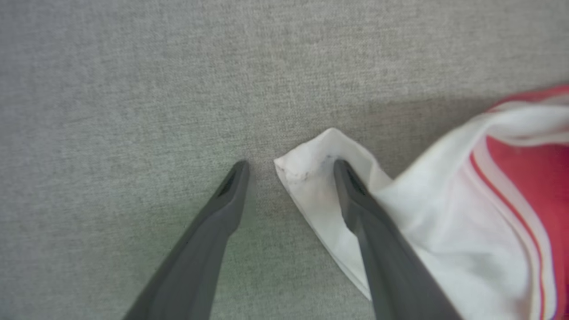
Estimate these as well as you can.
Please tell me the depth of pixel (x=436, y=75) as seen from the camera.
3.6in

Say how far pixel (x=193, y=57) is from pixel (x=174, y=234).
3.0in

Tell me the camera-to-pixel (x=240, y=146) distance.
3.6in

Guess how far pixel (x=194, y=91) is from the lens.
3.5in

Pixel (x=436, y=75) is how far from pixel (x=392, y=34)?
1.0in

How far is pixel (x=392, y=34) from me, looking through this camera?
3.5in

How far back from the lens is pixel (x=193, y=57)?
3.5in

